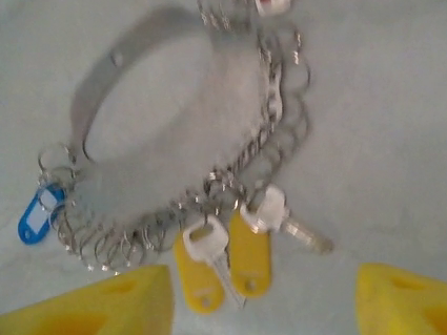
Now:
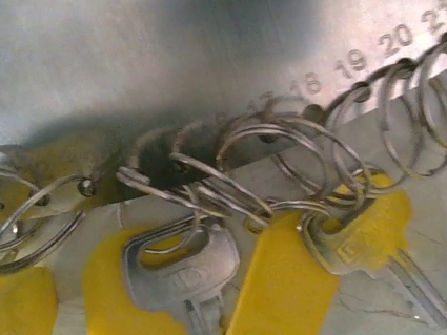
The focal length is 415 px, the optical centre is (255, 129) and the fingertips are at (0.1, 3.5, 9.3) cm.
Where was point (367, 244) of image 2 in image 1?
[270, 215]
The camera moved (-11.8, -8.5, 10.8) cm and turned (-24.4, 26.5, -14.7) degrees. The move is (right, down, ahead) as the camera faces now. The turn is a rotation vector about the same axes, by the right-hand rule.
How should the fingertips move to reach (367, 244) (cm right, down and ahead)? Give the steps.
Same point in image 1: (270, 215)
Lens distortion: small
Corrected for the turn = (270, 215) rotated by (24.4, -26.5, 14.7) degrees = (64, 7)
Shift in x = 64 - 367 = -303 px
Pixels from centre = 64 - 255 = -191 px
Depth = (focal length · move right - pixels from centre · move ahead) / shift = (415 · (-11.8) - (-191) · 10.8) / (-303) = (-4897 - (-2062.8)) / (-303) = -2834.2 / (-303) = 9.4 cm
Right of the camera = (x - centre x) · depth / focal length = (367 - 255) · 9.4 / 415 = 2.5 cm
Down from the camera = (y - centre y) · depth / focal length = (244 - 129) · 9.4 / 415 = 2.6 cm
Offset = (right, down, depth) - fingertips = (2.5, 2.6, 9.4) - (0.1, 3.5, 9.3) = (2.4, -0.9, 0.1) cm
Between the fingers? maybe
